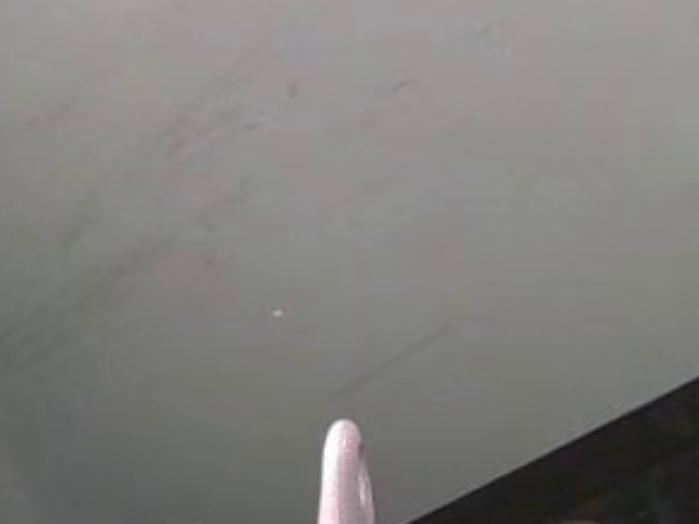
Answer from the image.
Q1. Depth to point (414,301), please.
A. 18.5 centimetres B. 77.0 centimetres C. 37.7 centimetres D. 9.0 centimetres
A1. B

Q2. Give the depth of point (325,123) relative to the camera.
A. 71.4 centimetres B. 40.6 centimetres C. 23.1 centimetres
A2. A

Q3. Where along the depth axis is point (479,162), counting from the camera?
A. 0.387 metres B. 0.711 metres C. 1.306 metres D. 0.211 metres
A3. B

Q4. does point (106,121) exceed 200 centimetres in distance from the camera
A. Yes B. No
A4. B

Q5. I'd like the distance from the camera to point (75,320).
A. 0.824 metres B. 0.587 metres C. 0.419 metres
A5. A

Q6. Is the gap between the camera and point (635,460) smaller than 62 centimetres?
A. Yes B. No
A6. A

